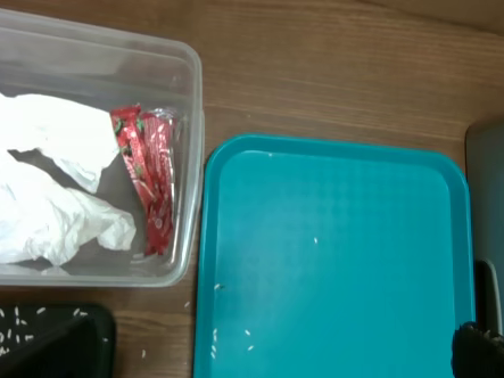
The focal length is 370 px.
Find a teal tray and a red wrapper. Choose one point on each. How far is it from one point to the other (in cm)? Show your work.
Teal tray: pixel (337, 297), depth ≈ 38.6 cm
Red wrapper: pixel (145, 130), depth ≈ 33.4 cm
Difference in the image plane ≈ 24.5 cm
Depth difference = 38.6 − 33.4 = 5.2 cm
Distance = √(difference in the image plane² + depth difference²) = √(24.5² + 5.2²) = 25.0 cm
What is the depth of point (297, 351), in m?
0.368
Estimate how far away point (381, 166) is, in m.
0.421
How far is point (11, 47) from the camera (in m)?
0.303
